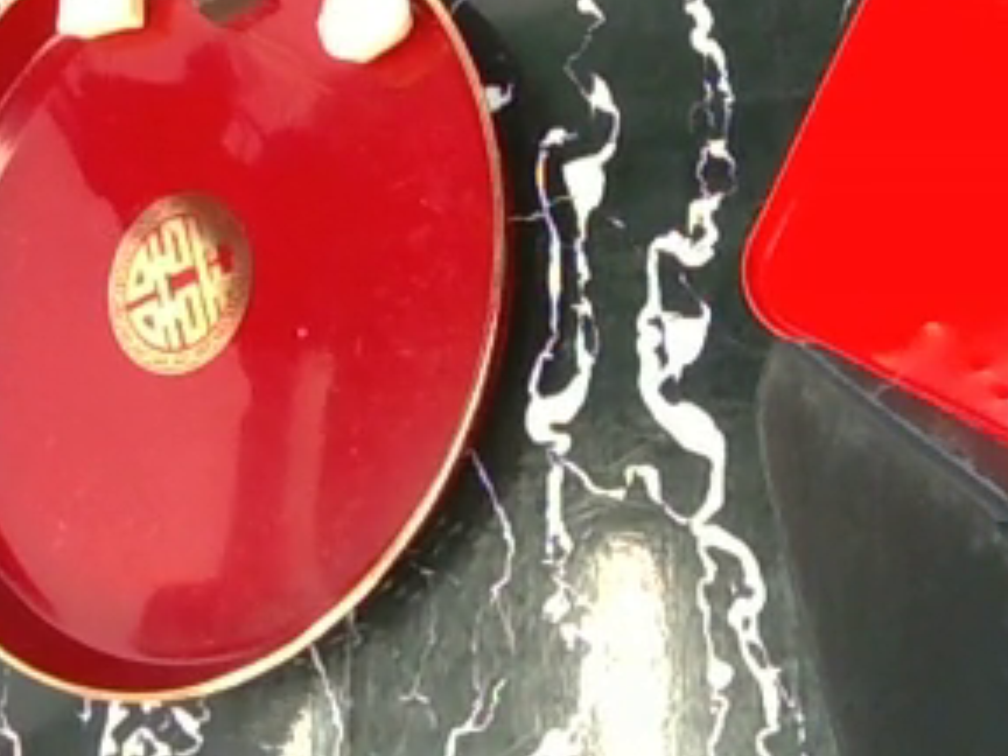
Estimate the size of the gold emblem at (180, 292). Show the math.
Physical span ≈ 6.8 cm
Endpoints: (180, 197), (180, 372)
Span in pixels = 372 − 197 = 175 px
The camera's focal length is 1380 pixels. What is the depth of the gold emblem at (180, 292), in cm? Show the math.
Distance from the camera = focal length × physical span ÷ span in pixels = 1380 × 6.8 ÷ 175 = 53.6 cm
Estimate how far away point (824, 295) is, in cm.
39.6
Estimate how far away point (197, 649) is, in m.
0.48
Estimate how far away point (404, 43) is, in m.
0.49
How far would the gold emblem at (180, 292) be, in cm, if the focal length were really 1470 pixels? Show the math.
Distance from the camera = focal length × physical span ÷ span in pixels = 1470 × 6.8 ÷ 175 = 57.1 cm
